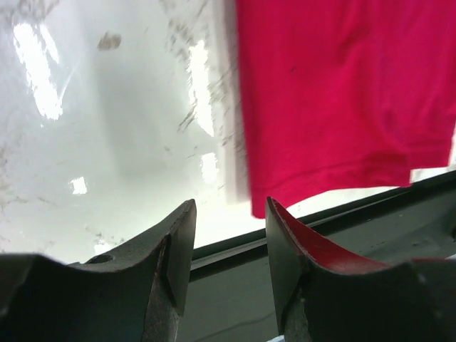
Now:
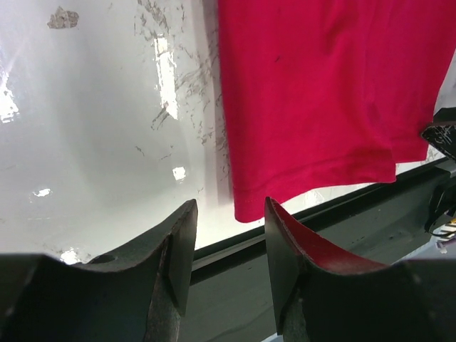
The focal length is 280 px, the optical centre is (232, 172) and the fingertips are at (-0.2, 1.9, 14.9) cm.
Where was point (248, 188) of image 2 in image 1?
[262, 187]
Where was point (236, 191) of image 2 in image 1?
[252, 189]
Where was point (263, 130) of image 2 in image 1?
[278, 134]
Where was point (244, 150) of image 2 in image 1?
[261, 152]
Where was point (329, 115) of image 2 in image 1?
[344, 120]
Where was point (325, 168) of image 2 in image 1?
[341, 171]
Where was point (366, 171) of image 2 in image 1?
[381, 175]
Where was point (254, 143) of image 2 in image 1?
[270, 146]
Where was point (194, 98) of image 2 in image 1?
[215, 105]
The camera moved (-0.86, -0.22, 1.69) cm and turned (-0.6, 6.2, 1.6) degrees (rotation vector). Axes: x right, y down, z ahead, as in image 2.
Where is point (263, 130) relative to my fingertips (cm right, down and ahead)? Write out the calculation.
In image 1: (278, 134)
Lens distortion: small
Corrected for the turn = (278, 134) rotated by (0.6, -6.2, -1.6) degrees = (246, 131)
Disparity in x = 246 - 263 = -17 px
Pixels from centre = 246 - 232 = 14 px
Depth = (focal length * move right - pixels from centre * move ahead) / disparity = (280 * (-0.86) - 14 * 1.69) / (-17) = (-240.8 - 23.66) / (-17) = -264.46 / (-17) = 15.6 cm
Right of the camera = (x - centre x) * depth / focal length = (263 - 232) * 15.6 / 280 = 1.7 cm
Down from the camera = (y - centre y) * depth / focal length = (130 - 172) * 15.6 / 280 = -2.3 cm
Offset = (right, down, depth) - fingertips = (1.7, -2.3, 15.6) - (-0.2, 1.9, 14.9) = (1.9, -4.2, 0.7) cm
Would the fingertips close on that exact spot? no
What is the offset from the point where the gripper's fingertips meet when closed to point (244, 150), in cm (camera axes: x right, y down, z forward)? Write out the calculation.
In image 1: (261, 152)
Lens distortion: small
Corrected for the turn = (261, 152) rotated by (0.6, -6.2, -1.6) degrees = (230, 149)
Disparity in x = 230 - 244 = -14 px
Pixels from centre = 230 - 232 = -2 px
Depth = (focal length * move right - pixels from centre * move ahead) / disparity = (280 * (-0.86) - (-2) * 1.69) / (-14) = (-240.8 - (-3.38)) / (-14) = -237.42 / (-14) = 17.0 cm
Right of the camera = (x - centre x) * depth / focal length = (244 - 232) * 17.0 / 280 = 0.7 cm
Down from the camera = (y - centre y) * depth / focal length = (150 - 172) * 17.0 / 280 = -1.3 cm
Offset = (right, down, depth) - fingertips = (0.7, -1.3, 17.0) - (-0.2, 1.9, 14.9) = (0.9, -3.2, 2.1) cm
Would the fingertips close on that exact spot? no
